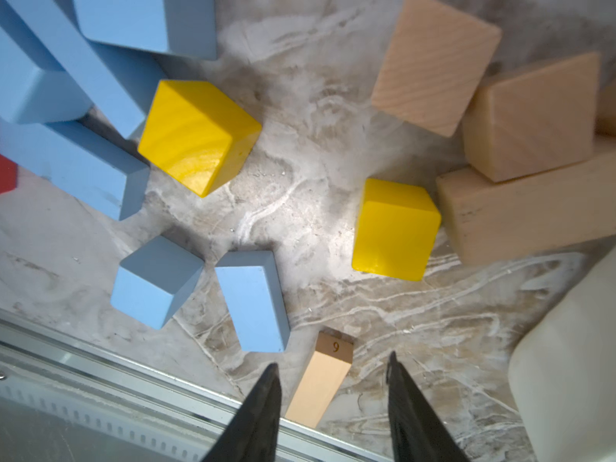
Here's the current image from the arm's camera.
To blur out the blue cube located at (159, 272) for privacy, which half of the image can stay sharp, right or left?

right

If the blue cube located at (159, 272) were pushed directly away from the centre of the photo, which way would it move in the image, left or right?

left

